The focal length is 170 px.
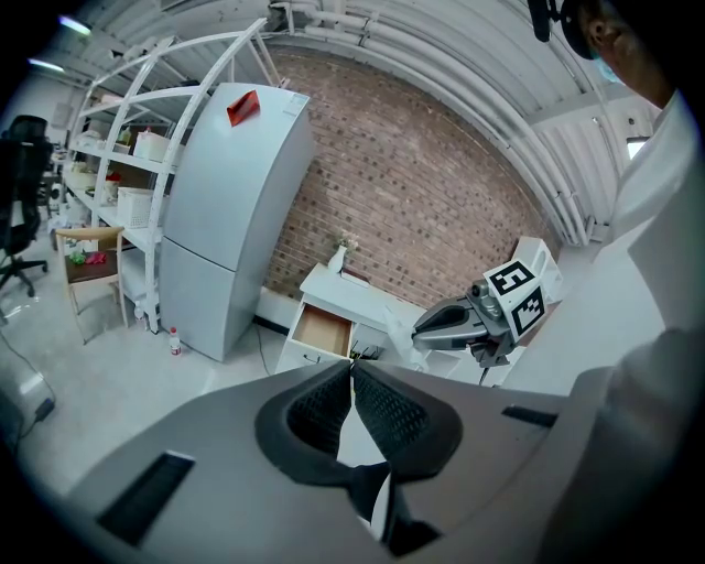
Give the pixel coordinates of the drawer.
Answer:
[321,331]

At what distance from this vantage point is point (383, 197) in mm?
1382

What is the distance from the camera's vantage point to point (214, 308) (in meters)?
0.812

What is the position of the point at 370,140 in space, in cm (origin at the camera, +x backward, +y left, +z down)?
(-122.7, -15.3, -123.0)

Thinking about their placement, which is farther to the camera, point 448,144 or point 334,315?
point 448,144

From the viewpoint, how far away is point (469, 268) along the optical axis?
1.656 metres

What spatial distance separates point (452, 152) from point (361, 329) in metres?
2.019

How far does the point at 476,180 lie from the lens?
138.3 centimetres

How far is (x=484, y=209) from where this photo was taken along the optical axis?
1480 mm

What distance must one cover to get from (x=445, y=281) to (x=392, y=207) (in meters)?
0.968

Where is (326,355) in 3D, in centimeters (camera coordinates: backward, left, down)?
(-77.3, 13.3, 38.1)

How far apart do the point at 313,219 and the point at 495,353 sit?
1460 millimetres

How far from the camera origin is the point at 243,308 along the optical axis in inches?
44.20

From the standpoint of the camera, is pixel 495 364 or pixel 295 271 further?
pixel 295 271

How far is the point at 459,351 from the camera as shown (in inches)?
43.47

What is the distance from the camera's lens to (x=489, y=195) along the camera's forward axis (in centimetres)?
143.9

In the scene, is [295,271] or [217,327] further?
[295,271]

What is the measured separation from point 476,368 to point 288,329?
6.967ft
